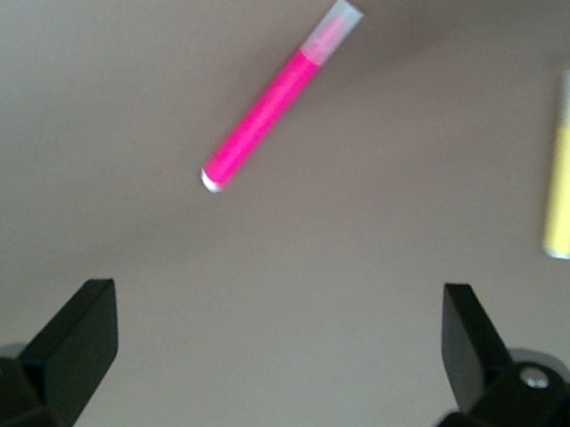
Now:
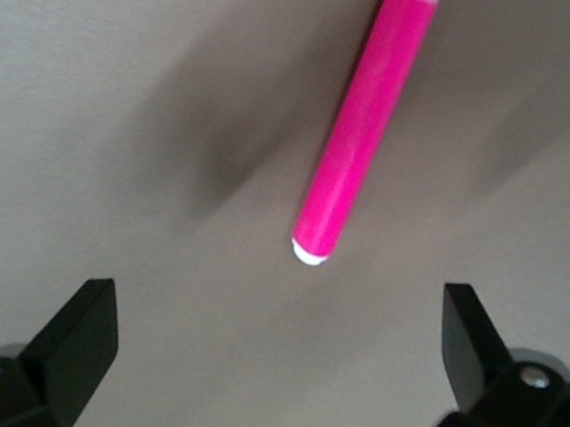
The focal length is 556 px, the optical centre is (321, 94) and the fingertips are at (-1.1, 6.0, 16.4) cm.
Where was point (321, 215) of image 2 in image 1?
[225, 161]
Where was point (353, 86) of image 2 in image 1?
[264, 94]
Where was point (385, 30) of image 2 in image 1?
[291, 71]
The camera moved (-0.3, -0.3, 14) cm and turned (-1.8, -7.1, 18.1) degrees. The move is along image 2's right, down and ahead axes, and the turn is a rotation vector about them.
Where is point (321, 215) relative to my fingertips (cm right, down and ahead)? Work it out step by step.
Same point in image 1: (225, 161)
Lens distortion: small
Corrected for the turn = (225, 161) rotated by (1.8, 7.1, -18.1) degrees = (316, 158)
Parallax in y = 158 - 215 = -57 px
Pixels from centre = 158 - 94 = 64 px
Depth = (focal length · move down - pixels from centre · move ahead) / parallax = (556 · (-0.3) - 64 · 14) / (-57) = (-166.8 - 896) / (-57) = -1062.8 / (-57) = 18.6 cm
Right of the camera = (x - centre x) · depth / focal length = (321 - 321) · 18.6 / 556 = 0.0 cm
Down from the camera = (y - centre y) · depth / focal length = (215 - 94) · 18.6 / 556 = 4.0 cm
Offset = (right, down, depth) - fingertips = (0.0, 4.0, 18.6) - (-1.1, 6.0, 16.4) = (1.1, -2.0, 2.2) cm
Between the fingers? no
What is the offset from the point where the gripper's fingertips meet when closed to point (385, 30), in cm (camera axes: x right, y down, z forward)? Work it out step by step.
Same point in image 1: (291, 71)
Lens distortion: small
Corrected for the turn = (291, 71) rotated by (1.8, 7.1, -18.1) degrees = (350, 53)
Parallax in x = 350 - 385 = -35 px
Pixels from centre = 350 - 321 = 29 px
Depth = (focal length · move right - pixels from centre · move ahead) / parallax = (556 · (-0.3) - 29 · 14) / (-35) = (-166.8 - 406) / (-35) = -572.8 / (-35) = 16.4 cm
Right of the camera = (x - centre x) · depth / focal length = (385 - 321) · 16.4 / 556 = 1.9 cm
Down from the camera = (y - centre y) · depth / focal length = (30 - 94) · 16.4 / 556 = -1.9 cm
Offset = (right, down, depth) - fingertips = (1.9, -1.9, 16.4) - (-1.1, 6.0, 16.4) = (3.0, -7.9, 0.0) cm
Between the fingers? no
